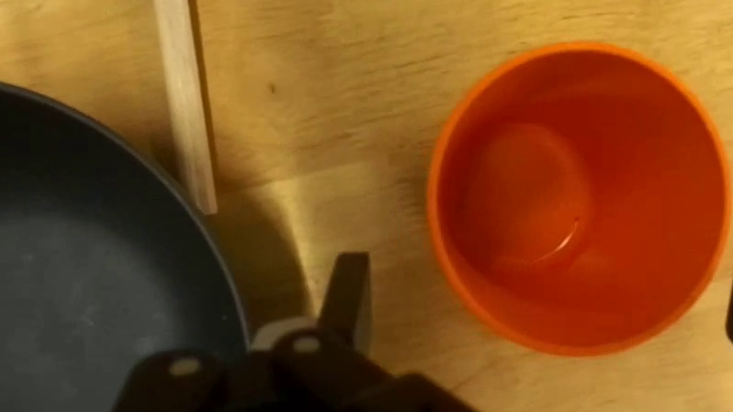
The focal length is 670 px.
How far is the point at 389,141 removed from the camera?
248 mm

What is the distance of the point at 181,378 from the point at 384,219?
0.486 ft

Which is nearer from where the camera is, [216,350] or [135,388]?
[135,388]

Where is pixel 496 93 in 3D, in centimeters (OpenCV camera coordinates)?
(3.6, -3.1, 18.2)

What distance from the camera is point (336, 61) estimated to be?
0.813ft

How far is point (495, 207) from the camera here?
9.59 inches

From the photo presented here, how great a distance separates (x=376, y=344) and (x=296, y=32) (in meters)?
0.12

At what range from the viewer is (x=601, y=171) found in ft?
0.75

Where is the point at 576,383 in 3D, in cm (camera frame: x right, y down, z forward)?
(7.9, 6.7, 24.8)

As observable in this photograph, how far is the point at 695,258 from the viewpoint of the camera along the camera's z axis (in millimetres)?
174

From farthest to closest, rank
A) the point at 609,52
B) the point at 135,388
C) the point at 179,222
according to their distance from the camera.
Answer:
the point at 179,222
the point at 609,52
the point at 135,388

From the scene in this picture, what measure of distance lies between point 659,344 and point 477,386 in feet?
0.23

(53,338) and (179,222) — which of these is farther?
(53,338)

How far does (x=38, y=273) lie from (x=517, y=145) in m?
0.18

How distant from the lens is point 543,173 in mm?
242

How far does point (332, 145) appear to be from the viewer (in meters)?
0.25

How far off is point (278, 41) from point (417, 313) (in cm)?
11.2

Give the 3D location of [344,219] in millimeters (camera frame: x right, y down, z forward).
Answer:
(-8, 5, 249)

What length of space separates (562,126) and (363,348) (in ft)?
0.42

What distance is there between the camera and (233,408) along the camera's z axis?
0.364ft

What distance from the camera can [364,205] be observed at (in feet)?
0.82

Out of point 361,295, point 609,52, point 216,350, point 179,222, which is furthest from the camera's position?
point 216,350

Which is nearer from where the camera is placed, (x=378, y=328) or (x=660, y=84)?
(x=660, y=84)
